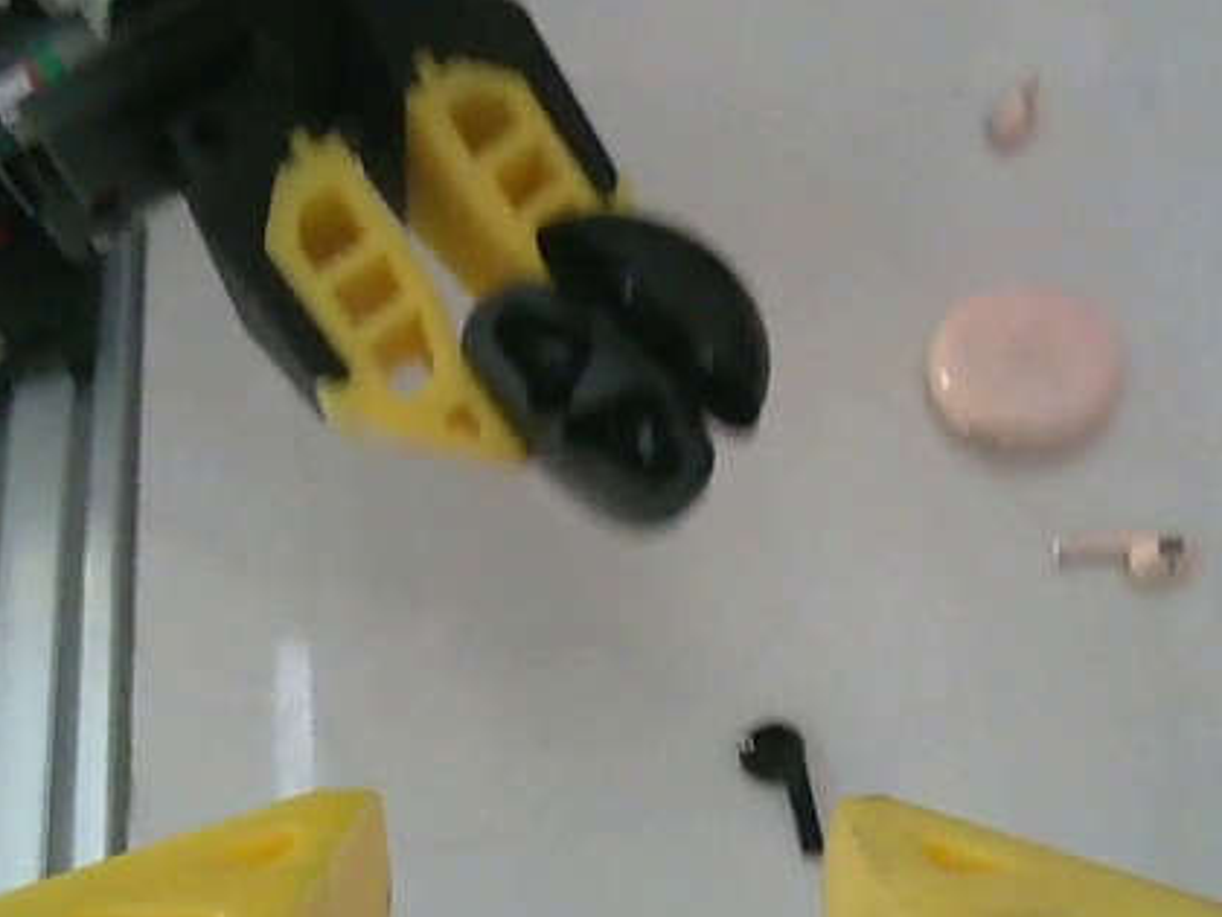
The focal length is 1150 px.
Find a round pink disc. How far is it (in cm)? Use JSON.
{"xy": [1025, 365], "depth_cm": 30.6}
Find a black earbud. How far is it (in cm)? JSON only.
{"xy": [775, 743], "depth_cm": 28.2}
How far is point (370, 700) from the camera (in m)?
0.311
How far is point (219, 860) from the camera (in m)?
0.077
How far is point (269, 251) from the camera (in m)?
0.177
